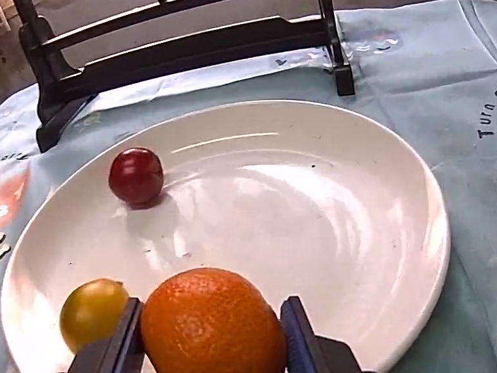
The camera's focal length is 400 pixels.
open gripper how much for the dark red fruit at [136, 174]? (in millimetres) 39
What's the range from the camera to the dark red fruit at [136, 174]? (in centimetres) 26.9
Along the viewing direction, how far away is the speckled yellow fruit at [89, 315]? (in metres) 0.174
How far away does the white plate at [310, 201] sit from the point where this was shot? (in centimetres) 24.6
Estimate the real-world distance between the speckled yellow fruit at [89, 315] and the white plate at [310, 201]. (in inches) 5.8
